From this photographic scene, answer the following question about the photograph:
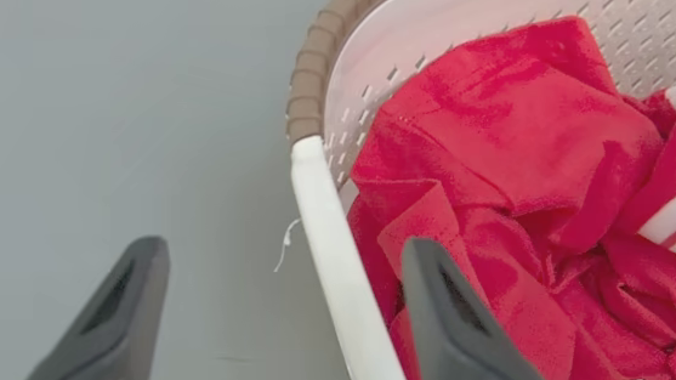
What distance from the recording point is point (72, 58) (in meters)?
0.329

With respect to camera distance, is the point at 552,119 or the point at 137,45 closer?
the point at 552,119

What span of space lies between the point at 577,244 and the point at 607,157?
0.117ft

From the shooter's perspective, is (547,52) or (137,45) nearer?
(547,52)

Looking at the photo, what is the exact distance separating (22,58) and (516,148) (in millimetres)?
271

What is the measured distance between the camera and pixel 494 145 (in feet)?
0.753

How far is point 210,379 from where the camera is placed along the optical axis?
0.271 m

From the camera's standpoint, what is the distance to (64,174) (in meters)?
0.301

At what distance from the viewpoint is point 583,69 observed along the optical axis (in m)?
0.250

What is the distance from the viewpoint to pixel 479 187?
8.61 inches

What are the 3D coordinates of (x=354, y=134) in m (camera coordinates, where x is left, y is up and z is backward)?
(-0.006, 0.020, -0.218)

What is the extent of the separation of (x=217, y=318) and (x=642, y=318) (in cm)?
18.4

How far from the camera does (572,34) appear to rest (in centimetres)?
24.9

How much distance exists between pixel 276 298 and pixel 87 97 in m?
0.155

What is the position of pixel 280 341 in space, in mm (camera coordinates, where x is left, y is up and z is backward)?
(28, -74, -282)

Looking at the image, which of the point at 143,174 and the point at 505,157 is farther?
the point at 143,174

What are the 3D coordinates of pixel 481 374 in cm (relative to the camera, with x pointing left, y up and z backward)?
(-1.9, -2.5, -8.1)

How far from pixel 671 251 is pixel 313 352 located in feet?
0.514

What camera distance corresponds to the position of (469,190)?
218 millimetres

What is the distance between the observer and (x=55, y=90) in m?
0.320

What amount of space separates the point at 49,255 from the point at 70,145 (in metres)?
0.063
